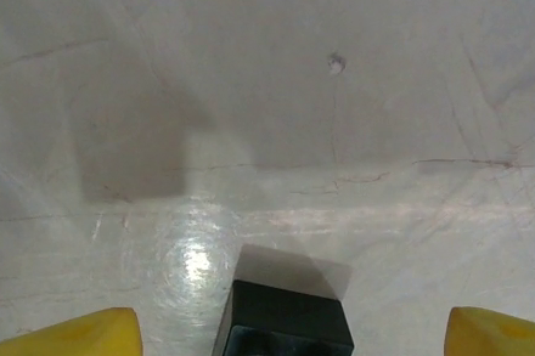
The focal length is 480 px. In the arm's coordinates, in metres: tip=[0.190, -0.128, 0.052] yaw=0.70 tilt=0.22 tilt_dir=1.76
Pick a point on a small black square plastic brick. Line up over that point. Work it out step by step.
Small black square plastic brick: at (283, 346)
Going straight down, the gripper lands at: (276, 248)
Error right in the image ≈ -0.001 m
Error up in the image ≈ -0.018 m
Image right, in the arm's axes = (cos(yaw), sin(yaw)) = (cos(0.70), sin(0.70)) = (0.765, 0.644)
Image up, in the arm's axes = (-sin(yaw), cos(yaw)) = (-0.644, 0.765)
Move = error right * image right + error up * image up = -0.001 * (0.765, 0.644) + (-0.018) * (-0.644, 0.765) = (0.011, -0.014) m
New position = tip + move = (0.190, -0.128) + (0.011, -0.014) = (0.201, -0.142) m
Distance to move = sqrt(0.011^2 + (-0.014)^2) = 0.018 m
Lined up before moving (within 0.02 m)? 0.018 < 0.02, so yes
